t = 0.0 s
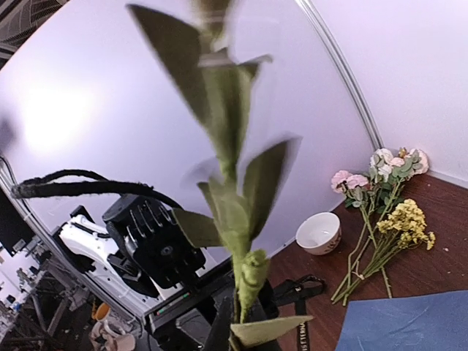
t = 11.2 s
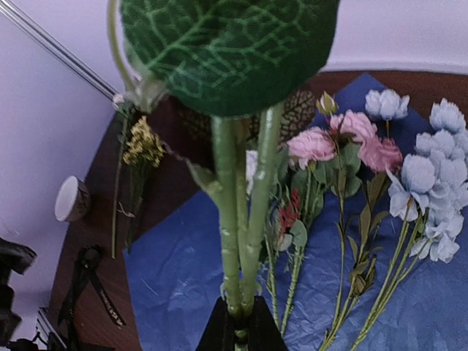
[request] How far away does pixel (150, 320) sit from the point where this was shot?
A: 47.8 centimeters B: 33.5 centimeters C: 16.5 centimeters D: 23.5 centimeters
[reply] B: 33.5 centimeters
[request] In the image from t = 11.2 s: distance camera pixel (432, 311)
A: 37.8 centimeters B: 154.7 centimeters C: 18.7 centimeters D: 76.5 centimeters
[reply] C: 18.7 centimeters
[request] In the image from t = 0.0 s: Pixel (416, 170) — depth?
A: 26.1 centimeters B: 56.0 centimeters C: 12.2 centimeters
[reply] B: 56.0 centimeters
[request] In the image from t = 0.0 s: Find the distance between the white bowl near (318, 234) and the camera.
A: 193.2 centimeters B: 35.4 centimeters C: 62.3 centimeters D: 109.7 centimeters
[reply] C: 62.3 centimeters
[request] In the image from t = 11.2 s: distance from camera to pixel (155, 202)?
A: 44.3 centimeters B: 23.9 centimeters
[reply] A: 44.3 centimeters
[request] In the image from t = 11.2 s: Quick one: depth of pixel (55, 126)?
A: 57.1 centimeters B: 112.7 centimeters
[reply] A: 57.1 centimeters
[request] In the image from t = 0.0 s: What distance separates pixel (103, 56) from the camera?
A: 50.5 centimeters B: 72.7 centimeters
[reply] A: 50.5 centimeters
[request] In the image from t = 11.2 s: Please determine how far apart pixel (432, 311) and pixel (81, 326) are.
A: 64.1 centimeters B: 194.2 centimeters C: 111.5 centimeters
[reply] A: 64.1 centimeters
